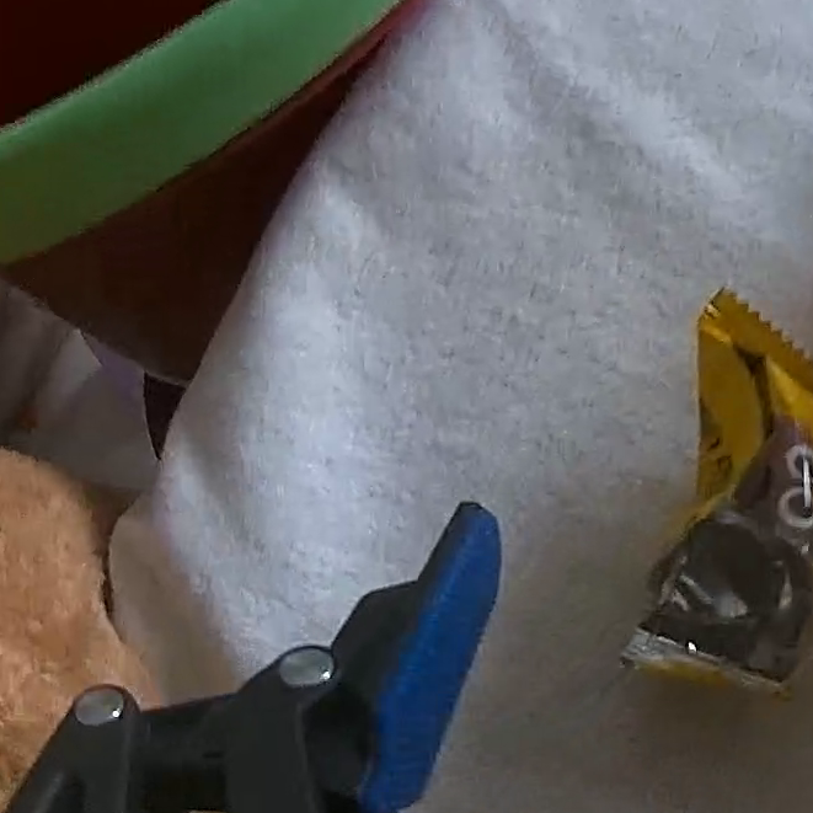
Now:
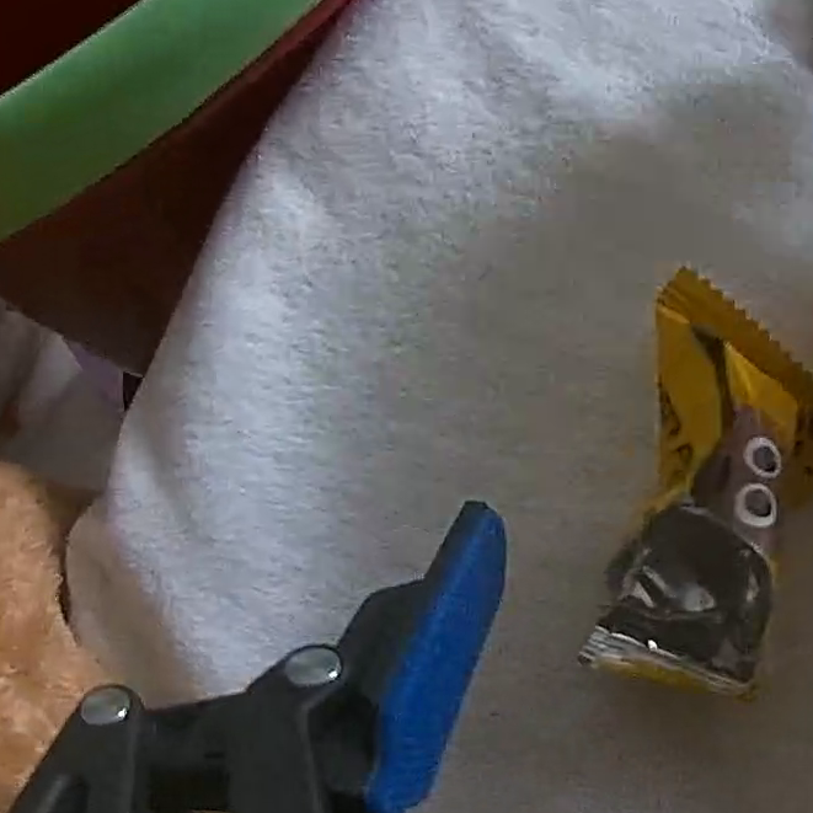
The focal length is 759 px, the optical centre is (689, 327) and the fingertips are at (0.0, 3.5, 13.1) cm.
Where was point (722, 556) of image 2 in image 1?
[755, 565]
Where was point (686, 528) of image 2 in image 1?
[721, 537]
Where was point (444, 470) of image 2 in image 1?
[489, 479]
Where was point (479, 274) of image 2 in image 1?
[526, 290]
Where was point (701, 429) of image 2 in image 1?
[741, 441]
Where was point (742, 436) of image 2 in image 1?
[782, 445]
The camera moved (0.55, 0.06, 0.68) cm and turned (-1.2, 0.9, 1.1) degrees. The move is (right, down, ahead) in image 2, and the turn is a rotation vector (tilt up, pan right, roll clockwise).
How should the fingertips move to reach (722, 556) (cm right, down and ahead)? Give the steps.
In image 1: (755, 565)
Lens distortion: too large to triangulate
Depth by eye ≈ 12.3 cm
Right of the camera ≈ 0.6 cm
Down from the camera ≈ 3.9 cm
Offset = (right, down, depth) - fingertips = (0.6, 3.9, 12.3) - (0.0, 3.5, 13.1) = (0.6, 0.4, -0.8) cm
Between the fingers? yes
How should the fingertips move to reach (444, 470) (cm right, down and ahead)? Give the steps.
In image 1: (489, 479)
Lens distortion: too large to triangulate
Depth by eye ≈ 13.6 cm
Right of the camera ≈ -4.6 cm
Down from the camera ≈ 2.7 cm
Offset = (right, down, depth) - fingertips = (-4.6, 2.7, 13.6) - (0.0, 3.5, 13.1) = (-4.6, -0.8, 0.5) cm
Between the fingers? maybe
